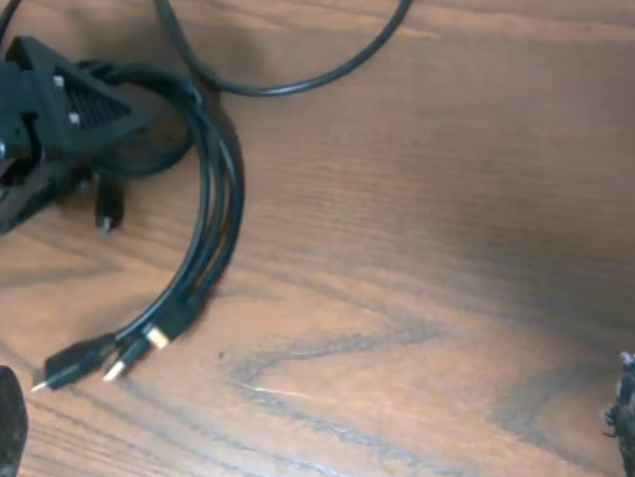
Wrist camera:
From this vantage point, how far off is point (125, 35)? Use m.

Estimated at 0.419 meters.

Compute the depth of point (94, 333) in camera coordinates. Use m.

0.344 meters.

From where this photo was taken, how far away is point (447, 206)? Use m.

Approximately 0.321 meters.

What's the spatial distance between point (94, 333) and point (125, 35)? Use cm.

Around 21.8 centimeters, point to point.

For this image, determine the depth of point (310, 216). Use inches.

Point (310, 216) sits about 13.3 inches away.

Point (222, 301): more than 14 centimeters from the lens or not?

yes

